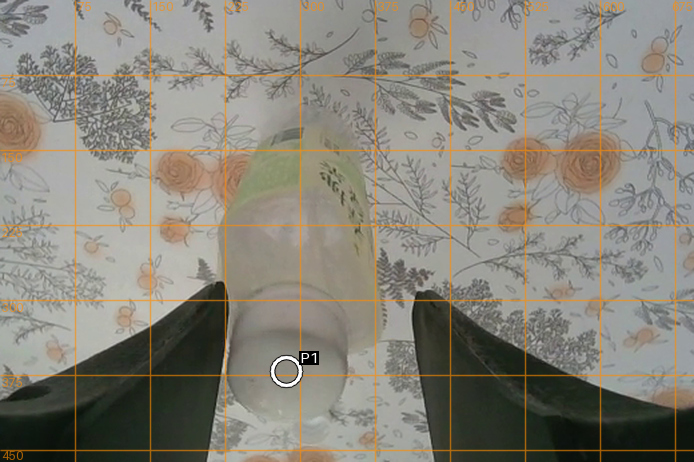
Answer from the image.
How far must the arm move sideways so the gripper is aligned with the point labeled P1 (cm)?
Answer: Left: 0.8cm.
